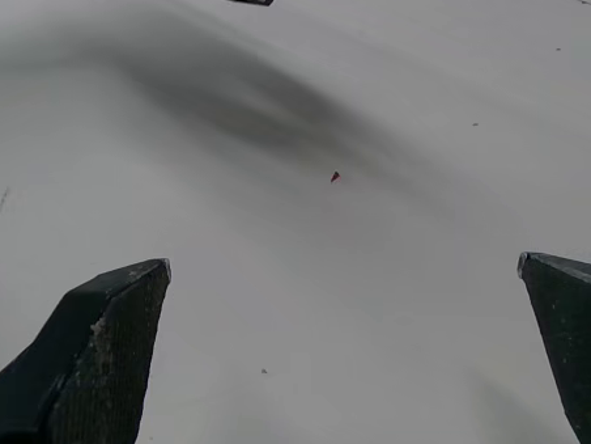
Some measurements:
In the depth comparison of the surface at (216, 164) and the surface at (207, 50), the closer one is the surface at (216, 164).
The camera is separated from the surface at (222, 72) by 0.29 m.
The distance between the lens and the surface at (270, 431) is 0.13 m.
Checking the surface at (331, 115) against the surface at (398, 190), the farther from the camera turns out to be the surface at (331, 115).
Judging by eye, the surface at (271, 142) is 0.25 m from the camera.
